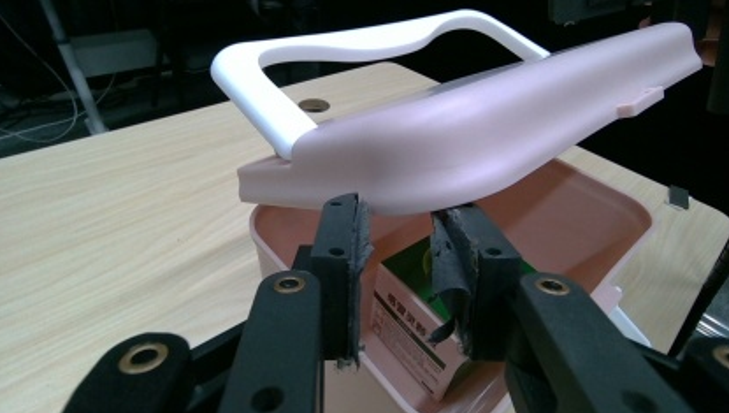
(1) Need depth of the surface at (273, 313) from the camera. (in m)
Solution: Looks like 0.061 m.
(2) For my depth test, please say which of the surface at (575, 202) and the pink lid at (483, 129) is the farther object. It may not be in the frame, in which case answer "NOT_FOUND".
Solution: The surface at (575, 202), it's more distant.
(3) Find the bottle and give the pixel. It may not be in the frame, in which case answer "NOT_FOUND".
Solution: NOT_FOUND
